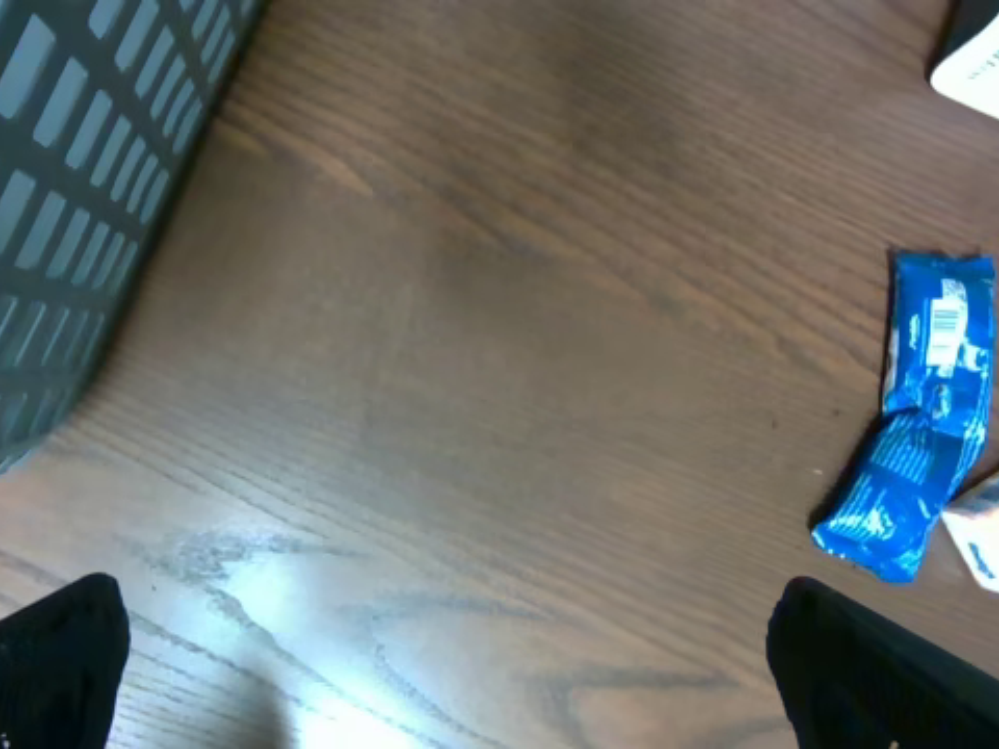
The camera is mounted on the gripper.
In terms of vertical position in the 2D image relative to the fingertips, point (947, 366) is further up.
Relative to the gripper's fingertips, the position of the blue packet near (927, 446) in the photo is higher.
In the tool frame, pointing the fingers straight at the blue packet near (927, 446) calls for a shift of 27 cm right and 13 cm down.
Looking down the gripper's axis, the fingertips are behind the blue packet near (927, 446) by 25 cm.
